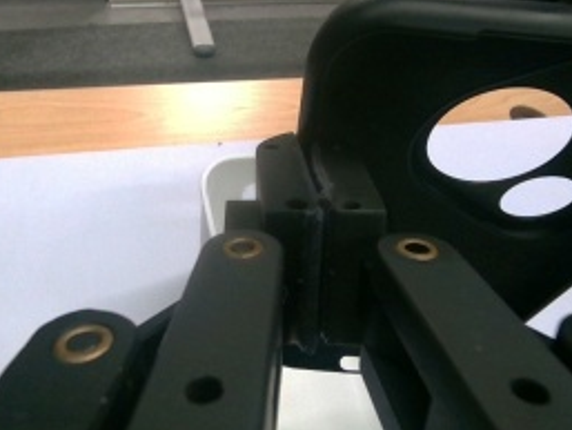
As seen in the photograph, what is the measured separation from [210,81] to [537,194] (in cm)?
121.8

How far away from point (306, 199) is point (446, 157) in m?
0.367

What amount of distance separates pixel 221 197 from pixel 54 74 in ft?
4.381

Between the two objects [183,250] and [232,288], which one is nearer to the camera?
[232,288]

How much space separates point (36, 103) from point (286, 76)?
1228 millimetres

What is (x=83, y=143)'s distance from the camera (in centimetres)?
38.6

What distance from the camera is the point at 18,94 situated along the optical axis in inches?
15.92

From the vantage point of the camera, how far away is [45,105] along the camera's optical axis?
1.320 feet

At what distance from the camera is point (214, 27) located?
165.4 centimetres

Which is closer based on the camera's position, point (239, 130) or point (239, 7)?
point (239, 130)

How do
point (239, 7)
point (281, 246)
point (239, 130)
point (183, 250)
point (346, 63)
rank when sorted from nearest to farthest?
point (281, 246)
point (346, 63)
point (183, 250)
point (239, 130)
point (239, 7)

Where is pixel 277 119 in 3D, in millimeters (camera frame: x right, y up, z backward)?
(-9, 88, -447)

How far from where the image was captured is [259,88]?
471 millimetres

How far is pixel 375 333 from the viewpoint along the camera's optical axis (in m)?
0.086

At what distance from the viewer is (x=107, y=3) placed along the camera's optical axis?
1.621 metres

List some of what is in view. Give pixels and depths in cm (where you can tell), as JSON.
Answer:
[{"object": "phone case", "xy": [510, 119], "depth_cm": 51.5}, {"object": "white tray", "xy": [228, 190]}]

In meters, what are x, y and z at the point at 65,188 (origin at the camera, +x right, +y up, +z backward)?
(-0.154, 0.019, -0.331)

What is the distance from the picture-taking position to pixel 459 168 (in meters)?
0.423
